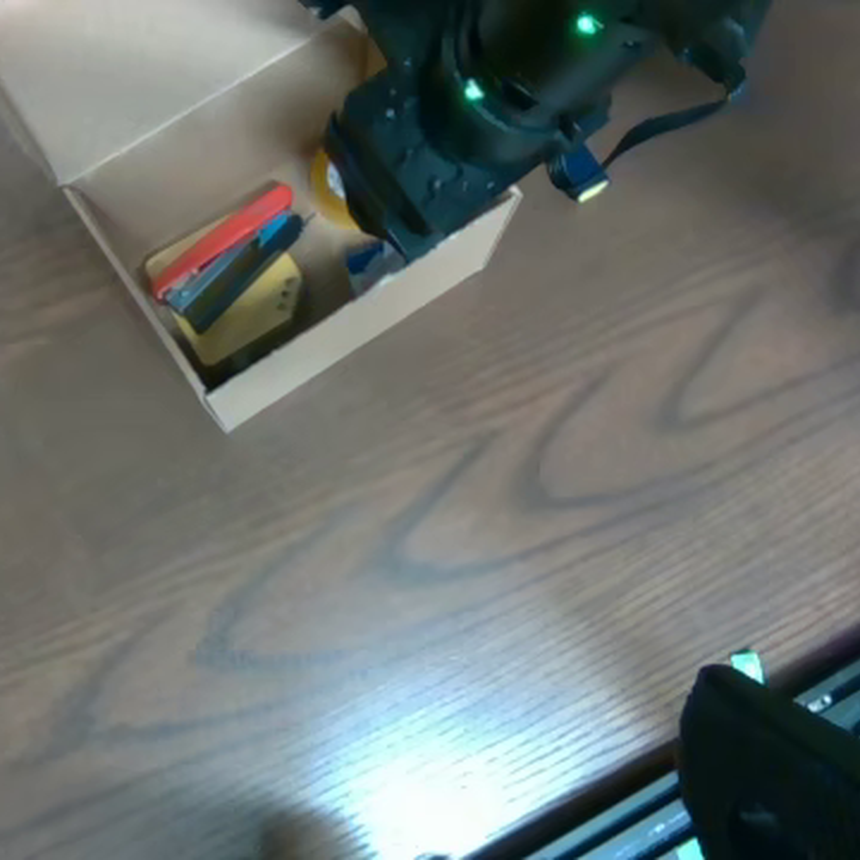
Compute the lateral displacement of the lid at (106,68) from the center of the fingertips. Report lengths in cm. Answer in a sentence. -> The left/right displacement of the lid at (106,68) relative to the tool tip is 11.2 cm to the left.
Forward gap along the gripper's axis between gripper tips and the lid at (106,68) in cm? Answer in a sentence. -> Moving straight along its axis, the tool tip reaches the level of the lid at (106,68) after 38.4 cm.
